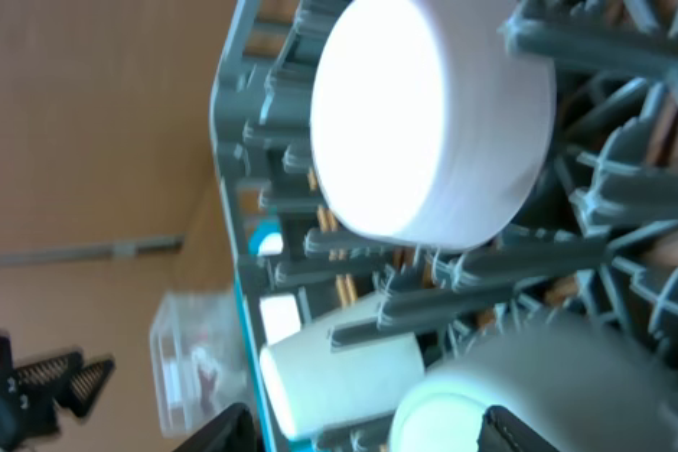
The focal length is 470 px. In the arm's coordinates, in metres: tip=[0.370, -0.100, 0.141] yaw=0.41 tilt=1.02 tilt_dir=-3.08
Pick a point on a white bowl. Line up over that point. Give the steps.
White bowl: at (434, 107)
Where the gripper would land: (672, 330)
Offset right in the picture ≈ -0.044 m
Offset up in the picture ≈ 0.076 m
Picture right, in the arm's axes = (cos(yaw), sin(yaw)) = (cos(0.41), sin(0.41)) = (0.917, 0.399)
Picture up, in the arm's axes = (-sin(yaw), cos(yaw)) = (-0.399, 0.917)
Move = offset right * picture right + offset up * picture up = -0.044 * (0.917, 0.399) + 0.076 * (-0.399, 0.917) = (-0.071, 0.052) m
Goal = tip + move = (0.370, -0.100) + (-0.071, 0.052) = (0.299, -0.048) m
Length of the move = sqrt((-0.071)^2 + 0.052^2) = 0.088 m
Lined up already (within 0.02 m)? 0.088 >= 0.02, so no
